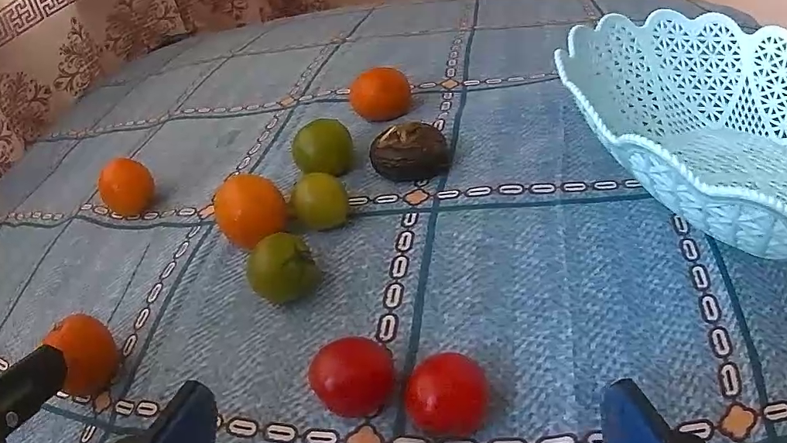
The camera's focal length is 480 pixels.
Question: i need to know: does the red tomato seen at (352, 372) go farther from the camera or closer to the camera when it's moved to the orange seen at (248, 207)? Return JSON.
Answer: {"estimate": "farther"}

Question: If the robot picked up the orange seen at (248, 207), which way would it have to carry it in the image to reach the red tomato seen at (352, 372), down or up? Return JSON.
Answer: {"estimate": "down"}

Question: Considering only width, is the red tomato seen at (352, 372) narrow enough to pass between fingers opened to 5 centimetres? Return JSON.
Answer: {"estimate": true}

